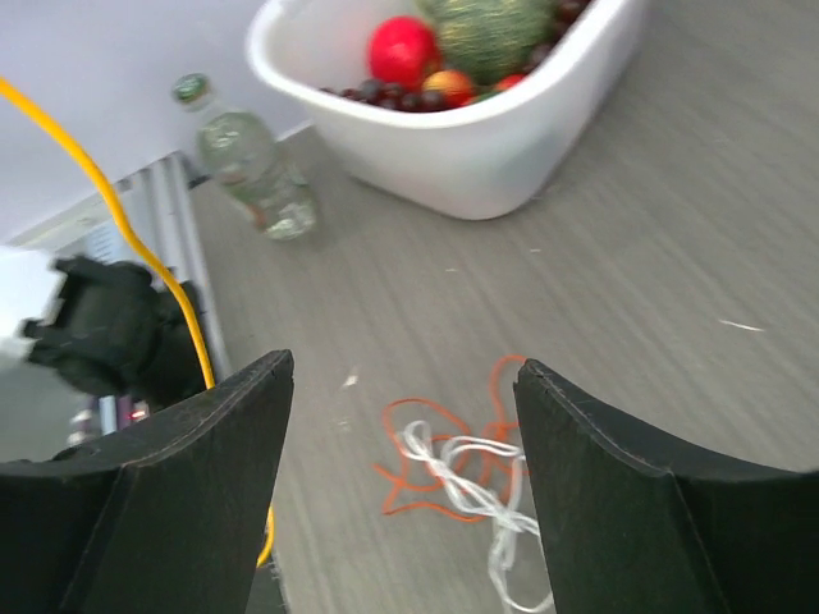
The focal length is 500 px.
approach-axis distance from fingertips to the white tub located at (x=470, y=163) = 22.8 cm
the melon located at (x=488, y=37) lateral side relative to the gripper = right
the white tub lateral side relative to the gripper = right
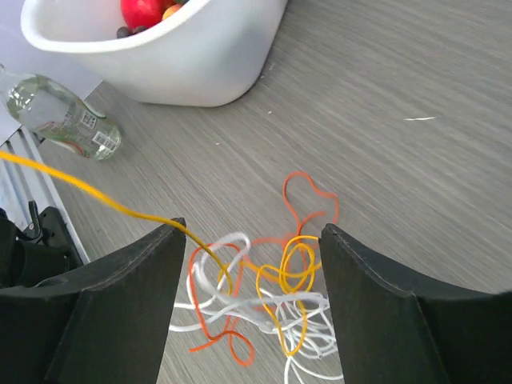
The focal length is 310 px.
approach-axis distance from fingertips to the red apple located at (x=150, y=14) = 37.4 cm
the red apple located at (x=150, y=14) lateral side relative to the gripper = left
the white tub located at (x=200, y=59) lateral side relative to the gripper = left
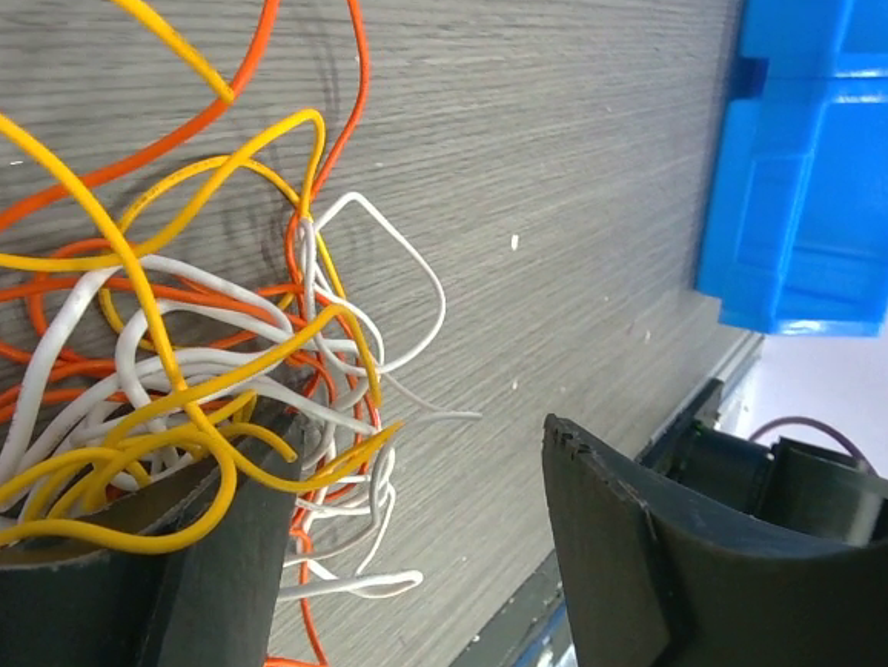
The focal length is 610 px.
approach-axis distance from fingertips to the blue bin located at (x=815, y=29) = 25.9 cm
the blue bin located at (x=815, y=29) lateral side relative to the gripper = right
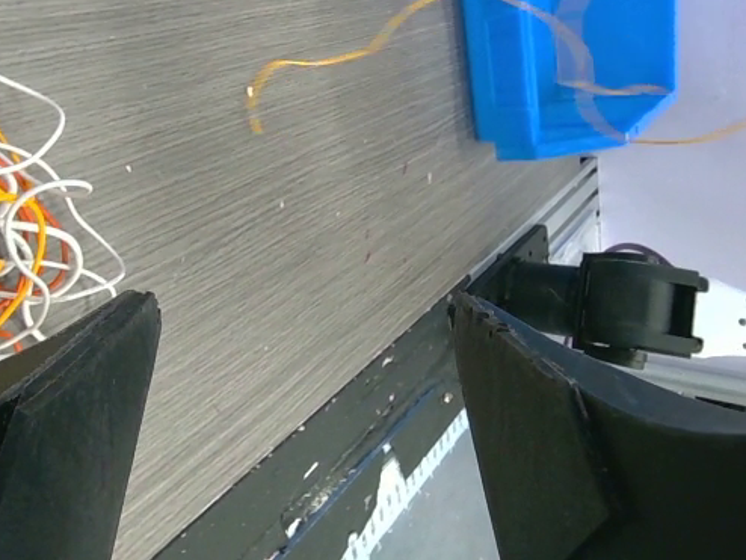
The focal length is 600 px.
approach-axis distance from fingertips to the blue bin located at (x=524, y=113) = 26.9 cm
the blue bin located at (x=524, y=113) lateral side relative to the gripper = right
